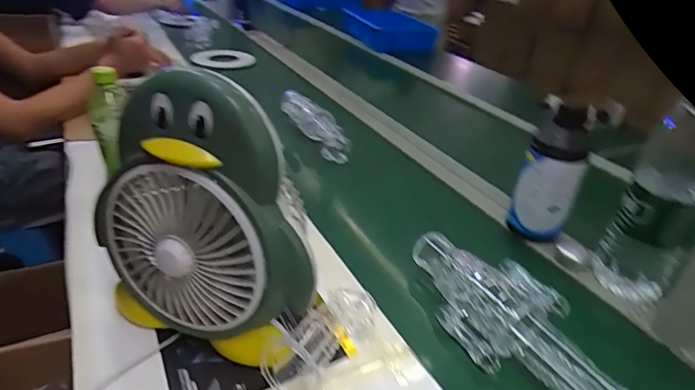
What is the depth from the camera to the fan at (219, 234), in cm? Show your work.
Edges: (223, 75), (223, 356)
Actual size parallel to the image plane ≈ 28.8 cm
Size in the image = 356 − 75 = 281 px
Focal length ≈ 450 px
Distance = focal length × actual size ÷ size in the image = 450 × 28.8 ÷ 281 = 46.1 cm
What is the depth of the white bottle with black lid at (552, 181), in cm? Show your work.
Edges: (573, 107), (531, 240)
Actual size parallel to the image plane ≈ 22.1 cm
Size in the image = √((573 − 531)² + (240 − 107)²) = 139 px
Distance = focal length × actual size ÷ size in the image = 450 × 22.1 ÷ 139 = 71.5 cm
